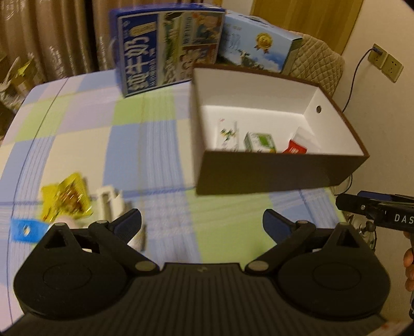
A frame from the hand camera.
dist the tabletop near x=160, y=145 to the brown box near x=271, y=170:
21.6 centimeters
distance camera to the tabletop near x=160, y=145:
37.5 centimeters
depth at the brown box near x=271, y=170:
27.7 centimeters
the spot at pixel x=198, y=81/the yellow packet near x=66, y=197 closer to camera:
the yellow packet near x=66, y=197
range to the spot at pixel x=127, y=141:
36.9 centimeters
the spot at pixel x=348, y=127 distance from lens:
34.0 centimeters
sensor-to-spot at pixel x=175, y=103 distance:
45.4 centimeters
Euclidean distance the spot at pixel x=110, y=17 to the spot at pixel x=175, y=103:
27.7 centimeters
